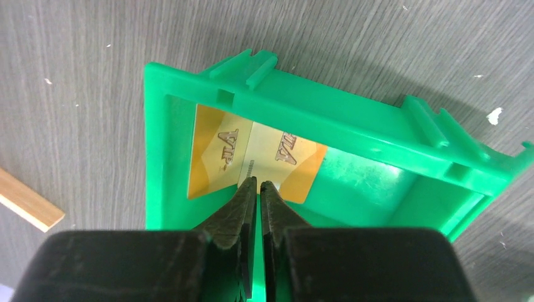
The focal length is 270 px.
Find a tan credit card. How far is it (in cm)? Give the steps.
Pixel: (284, 156)
Edge pixels: (245, 153), (315, 176)
Apparent size = sqrt((315 - 245)^2 + (176 - 153)^2) = 74 px
Real size ≈ 5.4 cm
Depth = focal length * real size / apparent size = 270 * 5.4 / 74 = 19.7 cm
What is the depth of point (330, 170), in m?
0.198
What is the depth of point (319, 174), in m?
0.203
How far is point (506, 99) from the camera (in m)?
0.151
